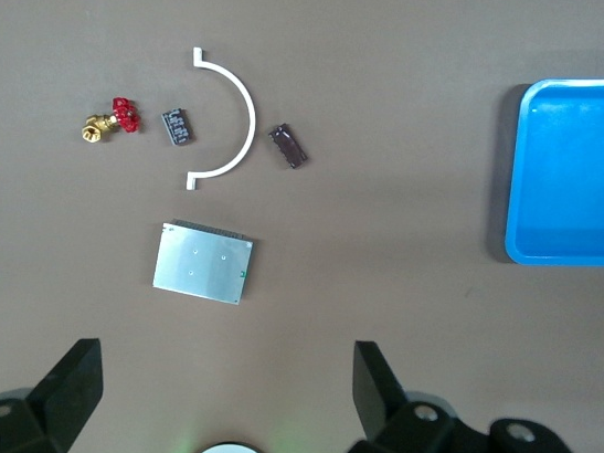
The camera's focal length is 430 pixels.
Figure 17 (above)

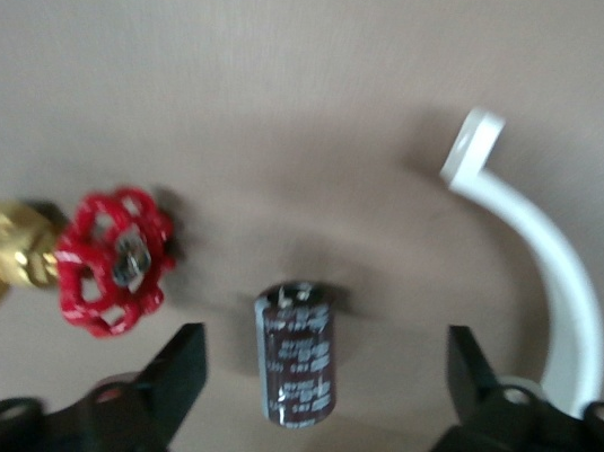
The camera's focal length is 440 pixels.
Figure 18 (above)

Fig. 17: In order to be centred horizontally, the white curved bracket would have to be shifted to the right.
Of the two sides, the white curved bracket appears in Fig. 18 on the right.
